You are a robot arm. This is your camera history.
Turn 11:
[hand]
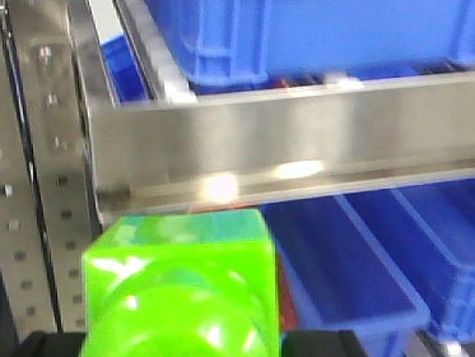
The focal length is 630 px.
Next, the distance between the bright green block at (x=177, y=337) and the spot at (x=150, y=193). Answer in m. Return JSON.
{"result_m": 0.443}
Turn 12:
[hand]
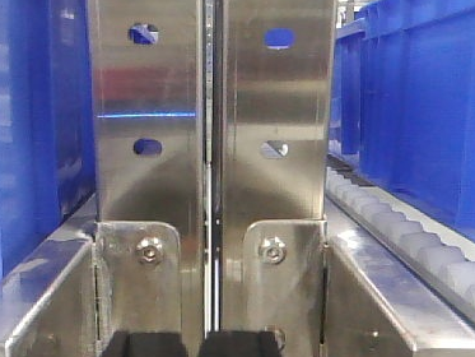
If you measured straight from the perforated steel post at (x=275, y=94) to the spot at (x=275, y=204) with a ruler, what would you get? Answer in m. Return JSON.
{"result_m": 0.047}
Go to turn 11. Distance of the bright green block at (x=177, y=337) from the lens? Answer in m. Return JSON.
{"result_m": 0.086}
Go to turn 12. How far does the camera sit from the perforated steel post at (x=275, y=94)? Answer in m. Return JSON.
{"result_m": 0.274}
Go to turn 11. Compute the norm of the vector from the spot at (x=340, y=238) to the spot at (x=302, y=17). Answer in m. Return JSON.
{"result_m": 0.652}
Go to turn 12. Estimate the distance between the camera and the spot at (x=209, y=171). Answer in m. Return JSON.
{"result_m": 0.279}
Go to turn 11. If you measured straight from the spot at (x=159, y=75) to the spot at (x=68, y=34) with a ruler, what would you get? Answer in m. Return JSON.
{"result_m": 0.090}
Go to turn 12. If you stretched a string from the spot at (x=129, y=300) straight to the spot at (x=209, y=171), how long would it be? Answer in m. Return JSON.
{"result_m": 0.075}
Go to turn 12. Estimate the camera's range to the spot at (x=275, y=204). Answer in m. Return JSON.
{"result_m": 0.277}
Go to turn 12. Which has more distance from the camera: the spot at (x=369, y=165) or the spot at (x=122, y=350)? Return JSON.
{"result": "spot at (x=369, y=165)"}
